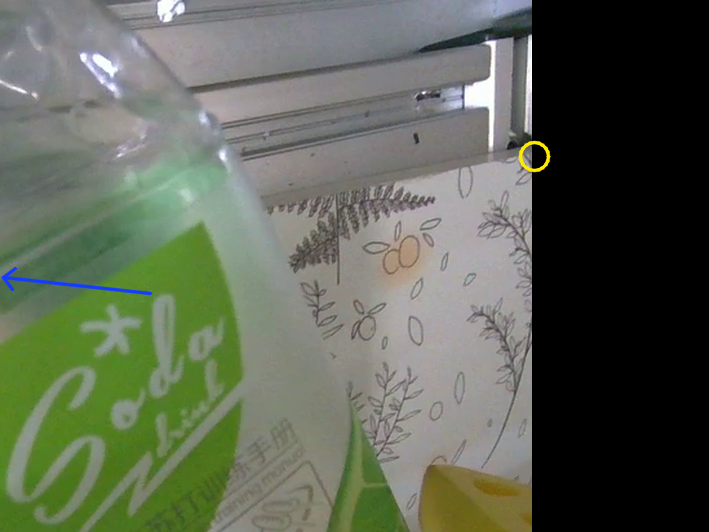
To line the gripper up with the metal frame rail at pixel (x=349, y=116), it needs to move 0.040 meters right.
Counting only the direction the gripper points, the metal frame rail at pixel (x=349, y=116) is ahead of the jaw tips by 0.078 meters.
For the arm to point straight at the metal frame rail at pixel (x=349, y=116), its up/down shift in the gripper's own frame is 0.060 meters up.
